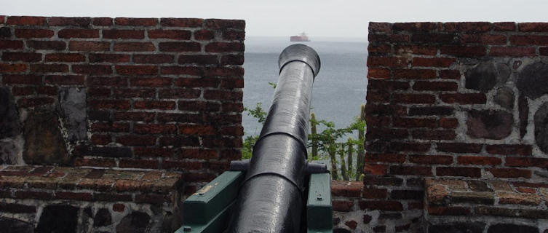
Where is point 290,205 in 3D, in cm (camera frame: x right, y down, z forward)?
(7, 35, 208)

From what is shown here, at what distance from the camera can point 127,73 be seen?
3.18 metres

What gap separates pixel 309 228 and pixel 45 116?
196 cm

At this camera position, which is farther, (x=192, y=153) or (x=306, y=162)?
(x=192, y=153)

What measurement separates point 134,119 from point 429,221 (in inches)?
72.6

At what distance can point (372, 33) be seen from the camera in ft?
9.87

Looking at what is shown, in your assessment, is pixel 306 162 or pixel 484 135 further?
pixel 484 135

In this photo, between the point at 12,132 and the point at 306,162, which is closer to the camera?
the point at 306,162

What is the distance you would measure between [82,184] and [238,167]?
107cm

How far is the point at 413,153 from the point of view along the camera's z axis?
3.12 metres

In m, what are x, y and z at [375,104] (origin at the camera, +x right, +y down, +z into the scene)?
(0.59, -0.07, 3.08)

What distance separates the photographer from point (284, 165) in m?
2.24

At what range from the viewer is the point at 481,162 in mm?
3086

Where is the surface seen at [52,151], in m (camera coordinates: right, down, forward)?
(-1.39, 0.22, 3.30)

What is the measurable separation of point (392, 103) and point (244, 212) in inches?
56.4

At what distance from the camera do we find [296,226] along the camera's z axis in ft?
6.84

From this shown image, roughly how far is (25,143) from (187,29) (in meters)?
1.26

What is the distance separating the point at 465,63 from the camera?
2.99 metres

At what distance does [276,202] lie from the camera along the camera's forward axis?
2.01 metres

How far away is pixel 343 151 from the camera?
10258 mm

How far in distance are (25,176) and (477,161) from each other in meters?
2.70
